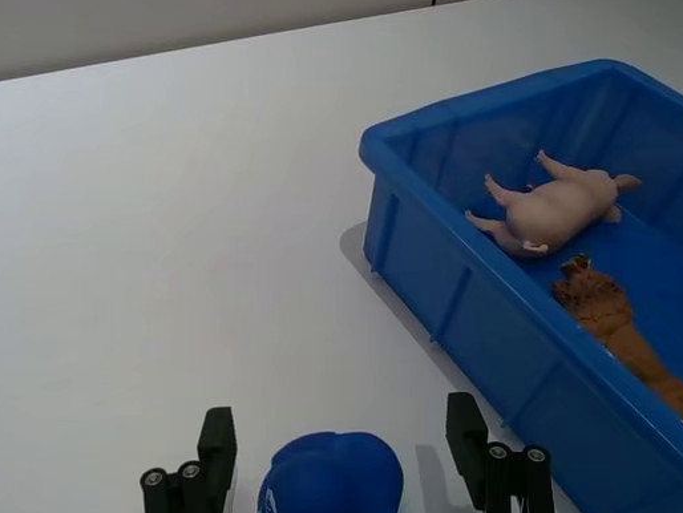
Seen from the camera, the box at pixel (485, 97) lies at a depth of 250 mm.
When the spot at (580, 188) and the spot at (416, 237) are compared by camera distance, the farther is the spot at (580, 188).
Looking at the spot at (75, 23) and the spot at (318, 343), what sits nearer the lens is the spot at (318, 343).
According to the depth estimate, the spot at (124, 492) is 187 mm from the camera.
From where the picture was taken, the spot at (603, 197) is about 280 mm away.
